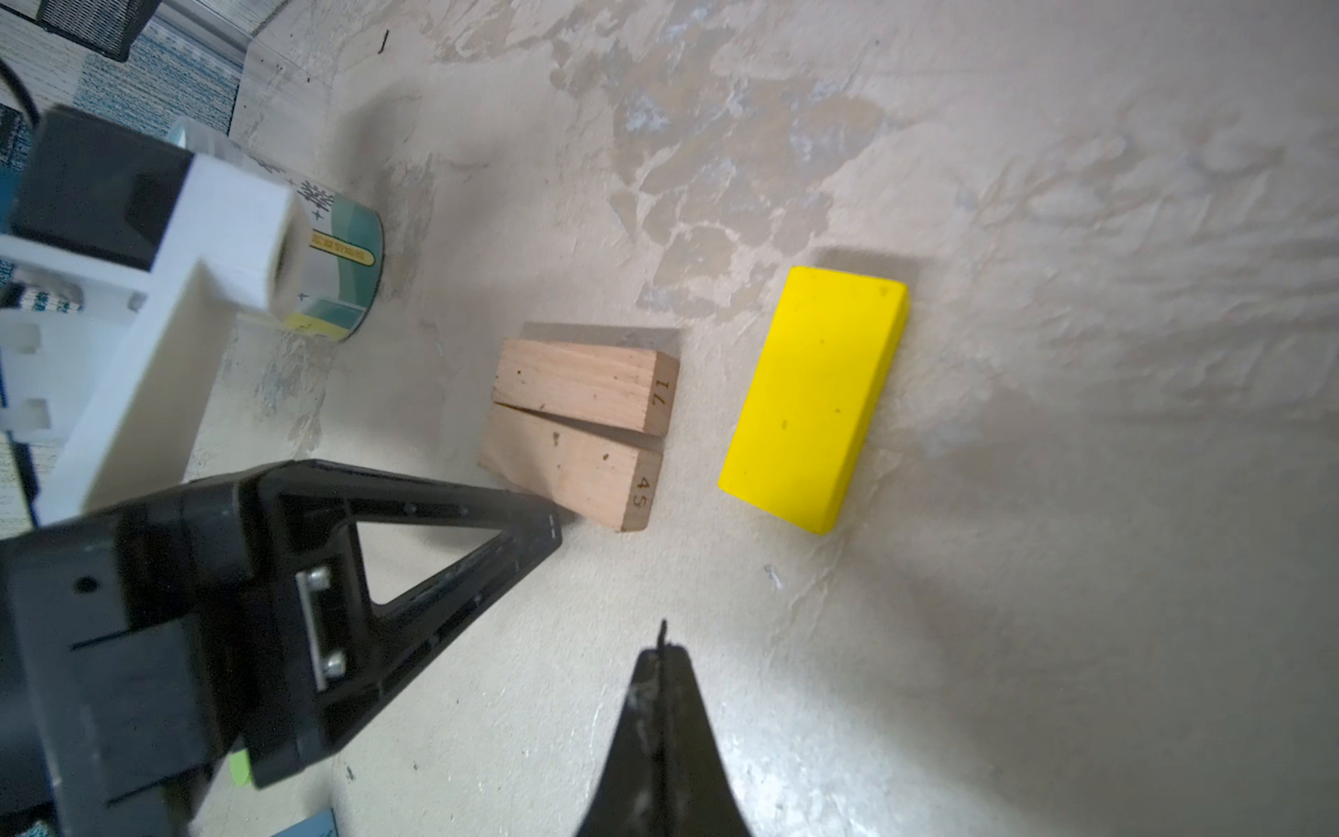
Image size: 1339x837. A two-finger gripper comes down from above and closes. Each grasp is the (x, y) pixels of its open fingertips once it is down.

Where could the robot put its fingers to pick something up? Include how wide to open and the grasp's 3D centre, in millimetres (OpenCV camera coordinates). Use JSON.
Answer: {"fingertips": [[734, 373], [921, 434]], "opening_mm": 53, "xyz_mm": [43, -3, 130]}

